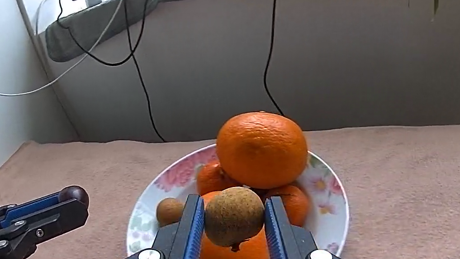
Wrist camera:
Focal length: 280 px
Grasp planning: width of the brown fruit near (235, 212)?
Answer:
For the brown fruit near (235, 212), the width is 2.9 centimetres.
Tell me the distance from the camera to the brown fruit near (235, 212).
Answer:
The brown fruit near (235, 212) is at a depth of 11.6 centimetres.
What's the distance to the floral plate near (328, 218) from the camera position?
Answer:
The depth of the floral plate near (328, 218) is 19.2 centimetres.
